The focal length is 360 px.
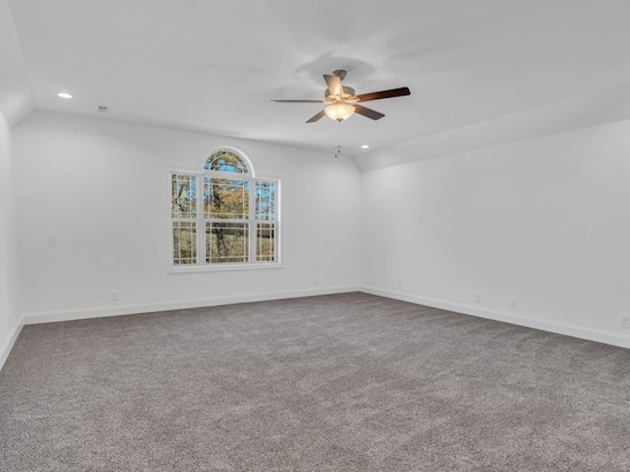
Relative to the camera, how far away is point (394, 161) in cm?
637

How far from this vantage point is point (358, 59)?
3.04 metres

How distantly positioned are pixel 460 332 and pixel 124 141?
197 inches

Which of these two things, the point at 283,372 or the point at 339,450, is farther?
the point at 283,372

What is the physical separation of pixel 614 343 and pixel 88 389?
5077mm

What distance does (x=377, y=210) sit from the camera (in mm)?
6830

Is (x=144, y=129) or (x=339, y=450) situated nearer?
(x=339, y=450)

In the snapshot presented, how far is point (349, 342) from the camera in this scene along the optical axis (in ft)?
12.9

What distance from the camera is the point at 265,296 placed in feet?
20.1

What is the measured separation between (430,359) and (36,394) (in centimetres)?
324

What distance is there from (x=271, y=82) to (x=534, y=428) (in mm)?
3435

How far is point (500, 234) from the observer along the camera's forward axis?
5.02m

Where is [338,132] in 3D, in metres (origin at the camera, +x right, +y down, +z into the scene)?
(0.33, -1.51, 5.34)

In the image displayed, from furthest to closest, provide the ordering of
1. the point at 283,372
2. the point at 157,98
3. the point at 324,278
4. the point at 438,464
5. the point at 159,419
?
1. the point at 324,278
2. the point at 157,98
3. the point at 283,372
4. the point at 159,419
5. the point at 438,464

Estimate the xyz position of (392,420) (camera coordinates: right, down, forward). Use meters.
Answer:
(0.49, 1.18, 2.32)

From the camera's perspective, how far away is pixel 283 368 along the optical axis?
3.16 m

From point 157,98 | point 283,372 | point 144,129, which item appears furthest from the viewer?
point 144,129

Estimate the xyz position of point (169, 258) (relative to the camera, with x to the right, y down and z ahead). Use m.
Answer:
(-2.13, 0.33, 5.27)

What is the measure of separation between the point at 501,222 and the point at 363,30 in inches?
137

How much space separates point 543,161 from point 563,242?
1018 mm

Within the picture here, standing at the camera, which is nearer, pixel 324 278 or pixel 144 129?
pixel 144 129

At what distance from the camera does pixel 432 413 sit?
7.96ft

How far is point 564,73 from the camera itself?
330cm
